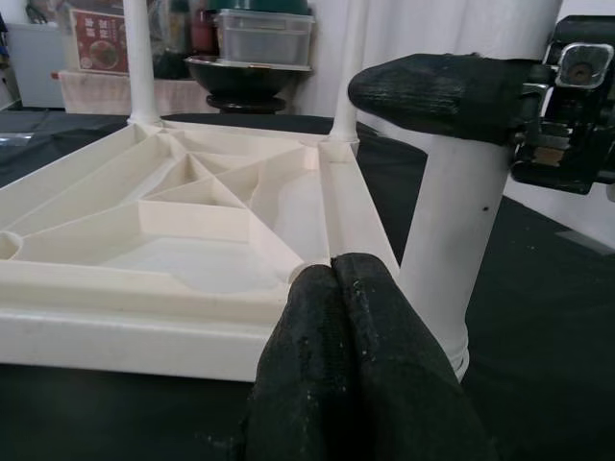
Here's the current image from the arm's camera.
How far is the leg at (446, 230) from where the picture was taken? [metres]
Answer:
Looks like 0.167 m.
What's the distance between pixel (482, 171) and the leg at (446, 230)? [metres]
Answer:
Roughly 0.032 m in a straight line.
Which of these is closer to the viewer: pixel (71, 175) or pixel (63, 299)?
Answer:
Pixel (63, 299) is nearer the lens.
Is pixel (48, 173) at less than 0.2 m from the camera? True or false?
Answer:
false
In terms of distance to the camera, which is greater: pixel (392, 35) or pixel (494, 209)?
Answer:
My answer is pixel (392, 35).
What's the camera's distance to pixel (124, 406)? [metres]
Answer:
It's roughly 0.176 m from the lens.
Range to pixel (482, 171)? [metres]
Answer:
Somewhere near 0.144 m.
